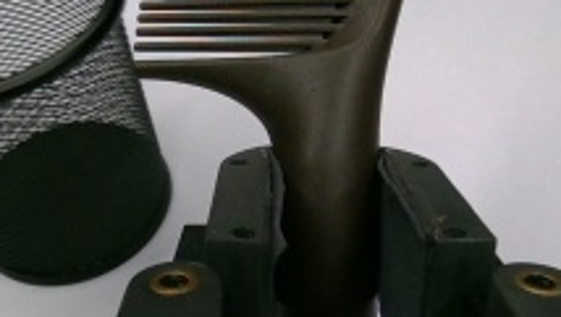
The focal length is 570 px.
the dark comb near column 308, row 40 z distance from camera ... 9 centimeters
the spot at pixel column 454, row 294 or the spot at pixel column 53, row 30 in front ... the spot at pixel column 454, row 294
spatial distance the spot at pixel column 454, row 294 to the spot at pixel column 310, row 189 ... 3 centimeters
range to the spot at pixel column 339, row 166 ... 9 centimeters
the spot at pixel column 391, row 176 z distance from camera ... 9 centimeters
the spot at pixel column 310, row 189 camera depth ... 9 centimeters
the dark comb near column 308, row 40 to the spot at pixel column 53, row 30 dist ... 15 centimeters
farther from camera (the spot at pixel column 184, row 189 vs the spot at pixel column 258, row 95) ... the spot at pixel column 184, row 189
